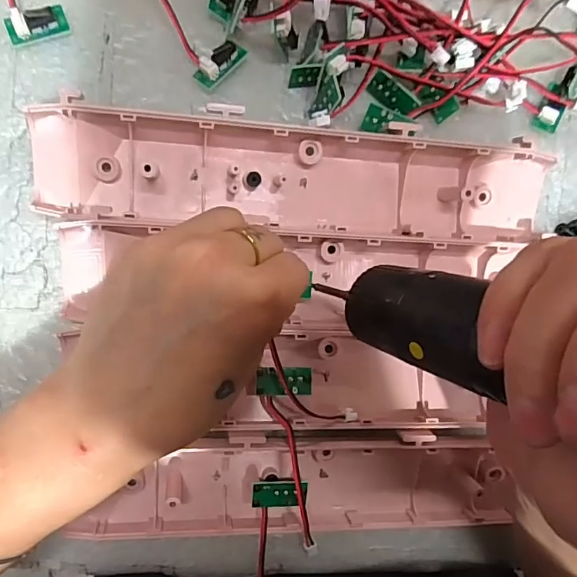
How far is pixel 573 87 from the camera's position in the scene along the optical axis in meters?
0.297

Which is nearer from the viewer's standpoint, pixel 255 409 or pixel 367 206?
pixel 255 409

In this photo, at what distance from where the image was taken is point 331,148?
268mm

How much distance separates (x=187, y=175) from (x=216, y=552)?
207 millimetres

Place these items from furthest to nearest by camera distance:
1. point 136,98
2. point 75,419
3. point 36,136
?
point 136,98 > point 36,136 > point 75,419

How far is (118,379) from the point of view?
155mm

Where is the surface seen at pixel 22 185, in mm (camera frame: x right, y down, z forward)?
(-137, -50, 238)

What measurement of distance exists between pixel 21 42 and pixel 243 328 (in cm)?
20.1

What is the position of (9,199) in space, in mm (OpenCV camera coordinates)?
(-143, -43, 236)

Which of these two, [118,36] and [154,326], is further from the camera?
[118,36]

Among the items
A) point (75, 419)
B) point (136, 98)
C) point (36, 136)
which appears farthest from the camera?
point (136, 98)

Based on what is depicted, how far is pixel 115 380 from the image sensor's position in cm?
15.5

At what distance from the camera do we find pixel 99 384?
155 mm

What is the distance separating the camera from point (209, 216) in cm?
19.3

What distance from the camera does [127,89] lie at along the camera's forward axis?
256mm

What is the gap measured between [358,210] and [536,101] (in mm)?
125

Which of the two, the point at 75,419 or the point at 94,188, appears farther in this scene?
the point at 94,188

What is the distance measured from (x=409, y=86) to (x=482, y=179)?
0.217 ft

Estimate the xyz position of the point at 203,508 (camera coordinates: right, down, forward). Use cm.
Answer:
(-4.7, 12.1, 23.8)

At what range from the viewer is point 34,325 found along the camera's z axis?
0.233 meters

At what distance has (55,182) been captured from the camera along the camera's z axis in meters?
0.234

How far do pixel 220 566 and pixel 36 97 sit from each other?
26.8 cm
